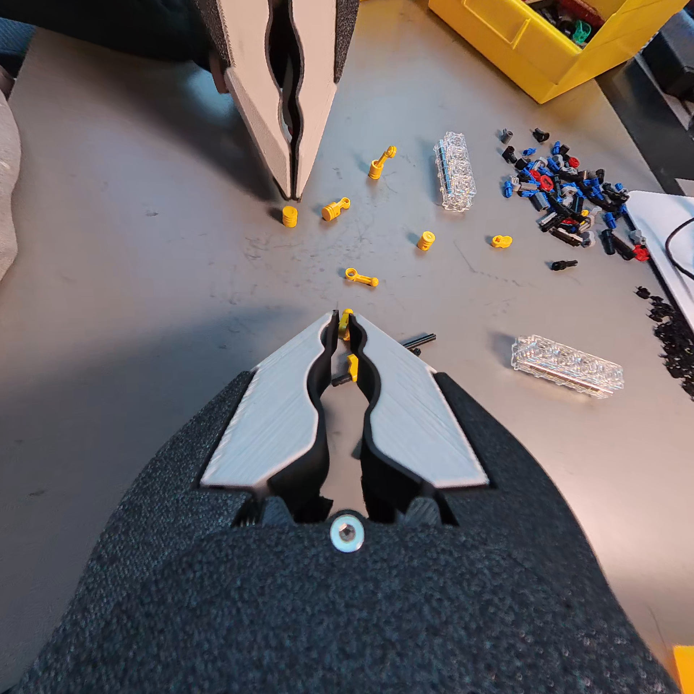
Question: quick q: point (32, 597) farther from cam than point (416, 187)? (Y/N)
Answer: N.

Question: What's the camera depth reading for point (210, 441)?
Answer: 0.073 meters.

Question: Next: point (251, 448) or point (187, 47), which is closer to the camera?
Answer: Point (251, 448).

